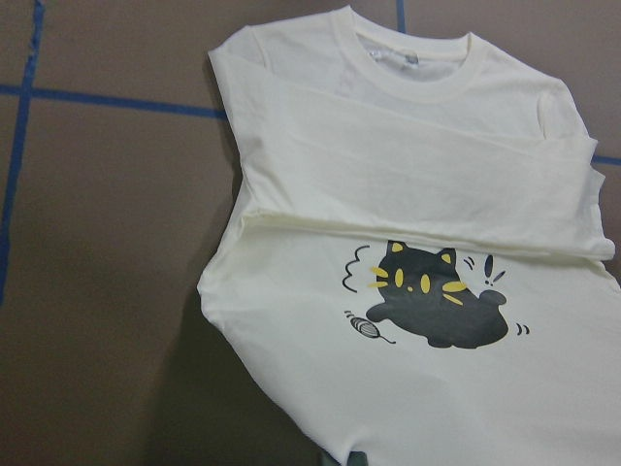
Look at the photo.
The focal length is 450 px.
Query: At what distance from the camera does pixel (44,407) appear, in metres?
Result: 0.379 m
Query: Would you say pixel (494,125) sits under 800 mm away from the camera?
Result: yes
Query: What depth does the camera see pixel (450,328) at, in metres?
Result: 0.469 m
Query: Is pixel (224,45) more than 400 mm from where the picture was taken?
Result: yes
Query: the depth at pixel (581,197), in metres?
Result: 0.570 m
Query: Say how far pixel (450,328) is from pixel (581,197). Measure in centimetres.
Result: 26.5 cm
